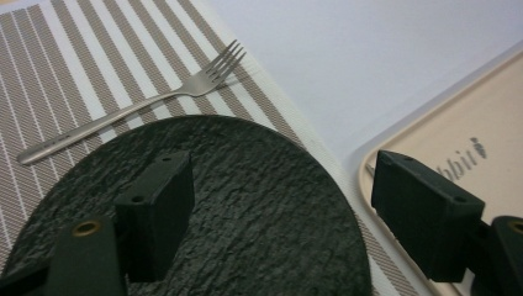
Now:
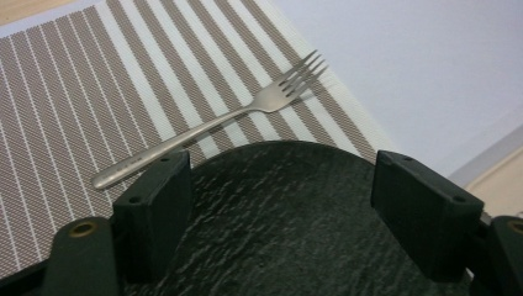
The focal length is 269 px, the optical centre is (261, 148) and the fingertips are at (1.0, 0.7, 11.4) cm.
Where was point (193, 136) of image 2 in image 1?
[122, 116]
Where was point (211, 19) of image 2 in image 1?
[149, 16]
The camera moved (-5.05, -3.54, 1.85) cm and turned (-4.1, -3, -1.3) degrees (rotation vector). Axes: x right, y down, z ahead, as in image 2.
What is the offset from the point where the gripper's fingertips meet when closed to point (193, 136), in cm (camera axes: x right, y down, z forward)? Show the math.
In image 1: (122, 116)
Lens distortion: small
With the camera's turn undone = (122, 116) rotated by (4.1, 3, 1.3) degrees = (139, 94)
Disparity in x = 139 - 193 = -54 px
Pixels from centre = 139 - 261 = -122 px
Depth = (focal length * move right - pixels from centre * move ahead) / disparity = (269 * (-5.05) - (-122) * 1.85) / (-54) = (-1358.45 - (-225.7)) / (-54) = -1132.75 / (-54) = 21.0 cm
Right of the camera = (x - centre x) * depth / focal length = (193 - 261) * 21.0 / 269 = -5.3 cm
Down from the camera = (y - centre y) * depth / focal length = (136 - 148) * 21.0 / 269 = -0.9 cm
Offset = (right, down, depth) - fingertips = (-5.3, -0.9, 21.0) - (1.0, 0.7, 11.4) = (-6.3, -1.6, 9.6) cm
Would the fingertips close on that exact spot? no
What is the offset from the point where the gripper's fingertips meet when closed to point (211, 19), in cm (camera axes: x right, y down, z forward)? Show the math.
In image 1: (149, 16)
Lens distortion: small
With the camera's turn undone = (149, 16) rotated by (4.1, 3, 1.3) degrees = (164, -8)
Disparity in x = 164 - 211 = -47 px
Pixels from centre = 164 - 261 = -97 px
Depth = (focal length * move right - pixels from centre * move ahead) / disparity = (269 * (-5.05) - (-97) * 1.85) / (-47) = (-1358.45 - (-179.45)) / (-47) = -1179 / (-47) = 25.1 cm
Right of the camera ≈ -4.7 cm
Down from the camera ≈ -12.2 cm
Offset = (right, down, depth) - fingertips = (-4.7, -12.2, 25.1) - (1.0, 0.7, 11.4) = (-5.7, -12.9, 13.7) cm
Would the fingertips close on that exact spot? no
